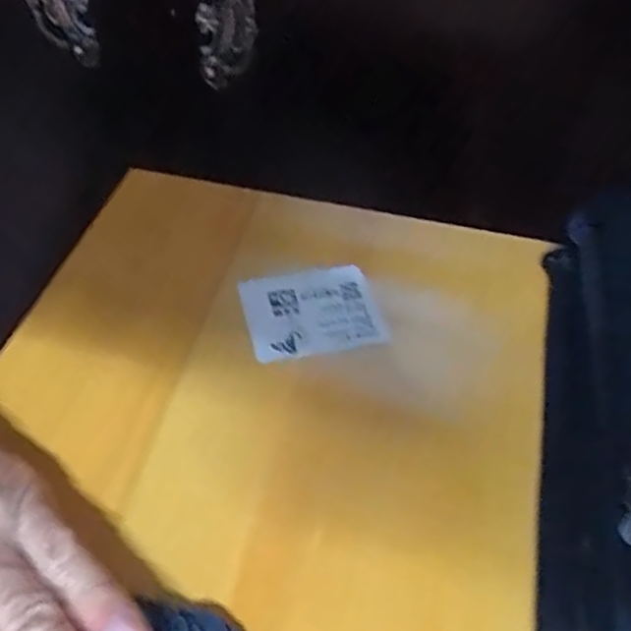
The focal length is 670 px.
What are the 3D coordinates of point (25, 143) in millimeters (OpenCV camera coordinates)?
(-226, -133, 517)

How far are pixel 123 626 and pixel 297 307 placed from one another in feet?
0.524

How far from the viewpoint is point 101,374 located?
275 millimetres

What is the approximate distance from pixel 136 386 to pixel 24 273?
0.372 m

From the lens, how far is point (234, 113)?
18.87 inches

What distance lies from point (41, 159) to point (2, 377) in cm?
31.0

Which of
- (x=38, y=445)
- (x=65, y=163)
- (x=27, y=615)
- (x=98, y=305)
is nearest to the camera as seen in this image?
(x=27, y=615)

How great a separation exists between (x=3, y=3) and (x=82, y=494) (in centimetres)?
37.0

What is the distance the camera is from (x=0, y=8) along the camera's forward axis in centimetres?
45.1

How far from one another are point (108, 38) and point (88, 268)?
21.6cm

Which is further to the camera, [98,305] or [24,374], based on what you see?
[98,305]

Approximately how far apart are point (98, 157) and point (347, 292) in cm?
28.5

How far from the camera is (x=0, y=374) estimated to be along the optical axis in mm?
266

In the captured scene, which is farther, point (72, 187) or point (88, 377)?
point (72, 187)

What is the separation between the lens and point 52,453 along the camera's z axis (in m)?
0.246

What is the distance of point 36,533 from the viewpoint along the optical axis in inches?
7.90

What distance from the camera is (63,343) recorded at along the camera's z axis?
282 mm

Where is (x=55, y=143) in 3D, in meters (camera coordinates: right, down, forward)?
(-0.199, -0.132, 0.511)

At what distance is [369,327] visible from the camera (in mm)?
302

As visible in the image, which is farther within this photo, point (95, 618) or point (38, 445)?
point (38, 445)

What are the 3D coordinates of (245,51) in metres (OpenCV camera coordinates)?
(-0.046, -0.173, 0.438)

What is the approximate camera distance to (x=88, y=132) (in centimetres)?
49.8

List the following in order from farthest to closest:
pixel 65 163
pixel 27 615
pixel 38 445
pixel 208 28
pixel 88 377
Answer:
pixel 65 163, pixel 208 28, pixel 88 377, pixel 38 445, pixel 27 615
